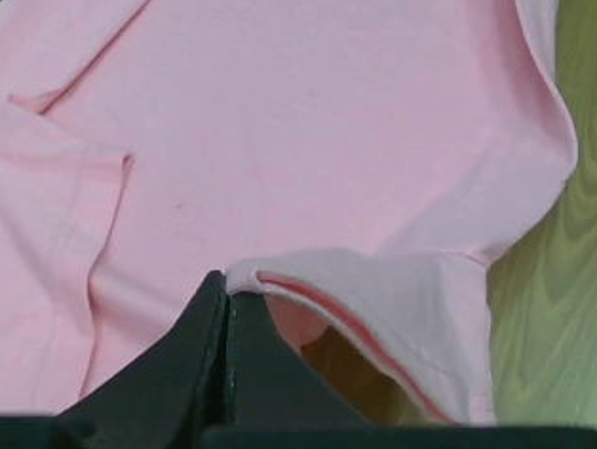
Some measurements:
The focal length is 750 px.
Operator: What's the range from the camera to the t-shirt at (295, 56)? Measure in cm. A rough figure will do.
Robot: approximately 43 cm
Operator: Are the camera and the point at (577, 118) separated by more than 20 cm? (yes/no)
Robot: yes
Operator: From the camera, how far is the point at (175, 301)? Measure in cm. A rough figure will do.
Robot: approximately 36 cm
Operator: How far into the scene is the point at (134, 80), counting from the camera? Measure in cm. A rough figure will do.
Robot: approximately 43 cm
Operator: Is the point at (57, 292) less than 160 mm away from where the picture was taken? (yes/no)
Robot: no
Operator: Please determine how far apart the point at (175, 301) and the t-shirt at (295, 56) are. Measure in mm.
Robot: approximately 164 mm
